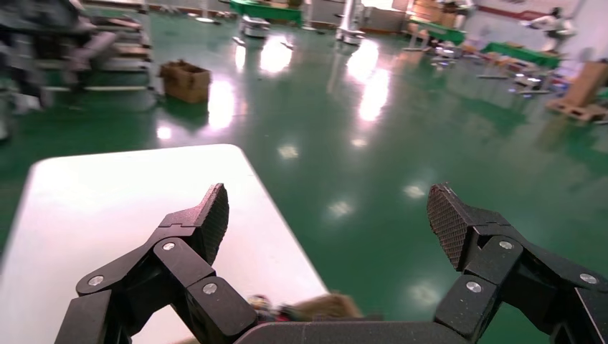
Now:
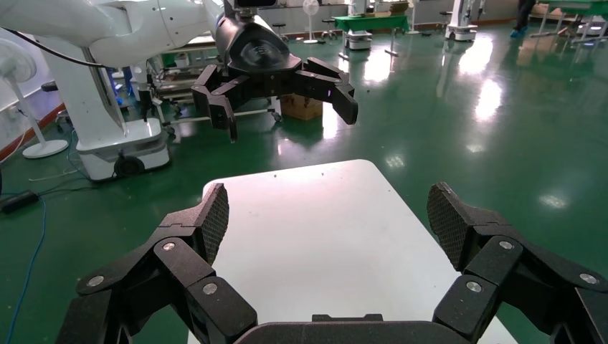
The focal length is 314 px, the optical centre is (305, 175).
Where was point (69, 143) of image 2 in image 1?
out of view
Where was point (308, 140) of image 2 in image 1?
[192, 123]
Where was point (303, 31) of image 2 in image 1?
[197, 7]
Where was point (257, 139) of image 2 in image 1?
[130, 118]
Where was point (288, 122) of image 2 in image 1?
[171, 104]
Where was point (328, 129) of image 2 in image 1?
[212, 114]
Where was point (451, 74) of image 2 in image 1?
[340, 73]
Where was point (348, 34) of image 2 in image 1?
[244, 19]
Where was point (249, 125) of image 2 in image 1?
[122, 102]
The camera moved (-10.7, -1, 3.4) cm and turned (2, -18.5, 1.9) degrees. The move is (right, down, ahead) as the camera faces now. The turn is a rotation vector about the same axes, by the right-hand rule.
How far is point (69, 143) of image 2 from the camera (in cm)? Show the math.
In image 1: out of view, so can't triangulate
Depth ≈ 284.1 cm
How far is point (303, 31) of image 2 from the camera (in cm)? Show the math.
In image 1: (197, 7)
Lens distortion: small
Corrected for the turn = (197, 7) rotated by (-2, 18.5, -1.9) degrees = (298, 32)
Disparity in x = 298 − 303 = -5 px, too small to triangulate
Depth ≈ 728.3 cm
